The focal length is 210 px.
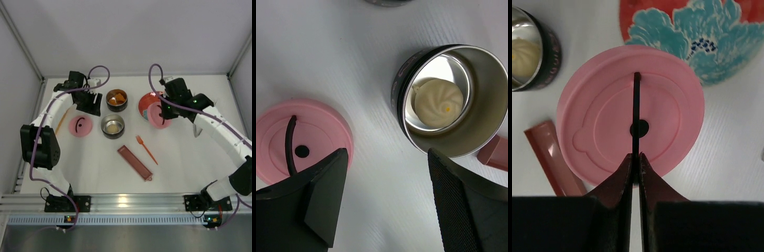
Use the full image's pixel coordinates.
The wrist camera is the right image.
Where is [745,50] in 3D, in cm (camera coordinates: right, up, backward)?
(15.4, 10.9, -29.1)

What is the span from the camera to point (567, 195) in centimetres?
37.9

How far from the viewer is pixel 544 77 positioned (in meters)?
0.311

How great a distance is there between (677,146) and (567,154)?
95mm

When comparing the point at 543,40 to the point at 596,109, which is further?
the point at 543,40

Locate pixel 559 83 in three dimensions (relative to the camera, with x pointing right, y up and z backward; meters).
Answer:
(-0.135, 0.073, -0.352)

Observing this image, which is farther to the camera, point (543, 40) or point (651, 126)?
point (543, 40)

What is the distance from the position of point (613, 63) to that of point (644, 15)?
0.218 m

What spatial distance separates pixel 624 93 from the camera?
0.483ft

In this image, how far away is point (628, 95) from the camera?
0.149 meters

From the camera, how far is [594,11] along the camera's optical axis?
0.327 meters

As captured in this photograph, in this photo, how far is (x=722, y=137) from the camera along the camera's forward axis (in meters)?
0.333

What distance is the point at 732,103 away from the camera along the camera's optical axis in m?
0.323

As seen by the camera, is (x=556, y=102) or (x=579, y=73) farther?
(x=556, y=102)

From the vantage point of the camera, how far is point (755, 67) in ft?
1.018

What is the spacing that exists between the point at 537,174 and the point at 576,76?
1.036 feet

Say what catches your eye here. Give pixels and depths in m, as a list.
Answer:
- red-and-blue plate [703,31]: 0.303 m

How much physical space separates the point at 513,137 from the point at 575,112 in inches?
12.16
